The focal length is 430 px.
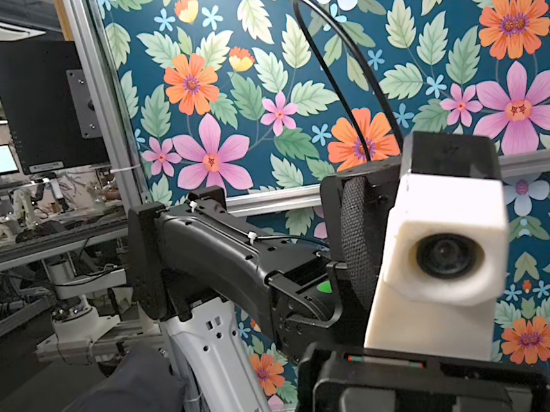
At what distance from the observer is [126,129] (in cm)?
75.3

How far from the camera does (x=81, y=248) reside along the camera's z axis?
87.5cm

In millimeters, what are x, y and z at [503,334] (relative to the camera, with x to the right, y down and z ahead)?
(416, 218, 704)

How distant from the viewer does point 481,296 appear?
13.6 cm

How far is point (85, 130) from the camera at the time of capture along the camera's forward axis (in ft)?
2.85

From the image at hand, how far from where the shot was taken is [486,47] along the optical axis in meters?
0.61

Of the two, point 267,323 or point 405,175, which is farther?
point 267,323

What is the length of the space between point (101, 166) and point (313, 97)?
43.0cm

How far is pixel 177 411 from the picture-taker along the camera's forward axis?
0.84 metres

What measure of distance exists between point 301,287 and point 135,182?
521mm

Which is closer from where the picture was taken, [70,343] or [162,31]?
[162,31]

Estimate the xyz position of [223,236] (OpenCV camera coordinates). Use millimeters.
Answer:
(-39, 25, 383)

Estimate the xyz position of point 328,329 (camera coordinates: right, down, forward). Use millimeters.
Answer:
(36, 73, 267)

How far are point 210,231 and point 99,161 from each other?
0.56 m

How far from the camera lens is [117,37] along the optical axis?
0.73 metres

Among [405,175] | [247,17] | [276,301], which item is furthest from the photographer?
[247,17]

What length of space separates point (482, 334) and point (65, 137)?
33.02 inches

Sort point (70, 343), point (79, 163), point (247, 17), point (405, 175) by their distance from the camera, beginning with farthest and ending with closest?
point (70, 343) > point (79, 163) > point (247, 17) > point (405, 175)

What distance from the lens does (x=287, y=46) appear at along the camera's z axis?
0.68 meters

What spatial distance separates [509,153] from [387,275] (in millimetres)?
596

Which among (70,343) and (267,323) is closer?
(267,323)

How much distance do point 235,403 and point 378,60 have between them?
485 mm

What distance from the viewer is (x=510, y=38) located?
0.60 m
